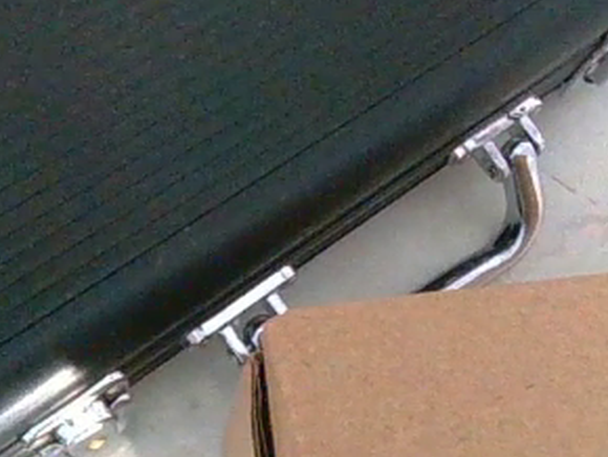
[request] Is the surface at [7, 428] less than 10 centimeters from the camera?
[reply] no
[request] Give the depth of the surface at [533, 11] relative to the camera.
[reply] 21.8 centimeters
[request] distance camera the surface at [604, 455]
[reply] 8.8 centimeters
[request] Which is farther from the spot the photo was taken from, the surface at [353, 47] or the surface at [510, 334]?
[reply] the surface at [353, 47]
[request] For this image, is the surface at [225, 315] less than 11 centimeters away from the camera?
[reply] no
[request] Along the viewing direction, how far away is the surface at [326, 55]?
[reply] 20.4 centimeters
